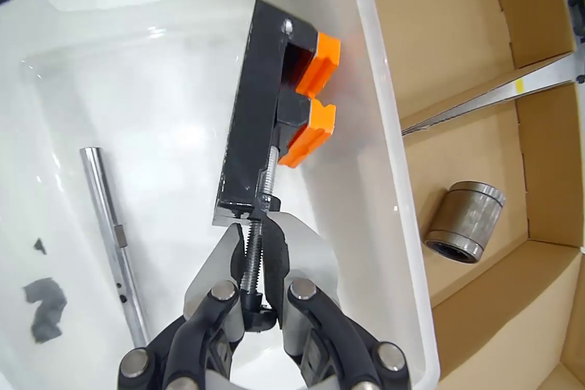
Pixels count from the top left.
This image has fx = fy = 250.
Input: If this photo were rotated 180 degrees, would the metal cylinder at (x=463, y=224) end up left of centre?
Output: Yes.
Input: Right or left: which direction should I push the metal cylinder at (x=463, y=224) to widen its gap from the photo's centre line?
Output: Right.
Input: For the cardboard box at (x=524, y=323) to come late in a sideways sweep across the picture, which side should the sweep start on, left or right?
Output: Left.
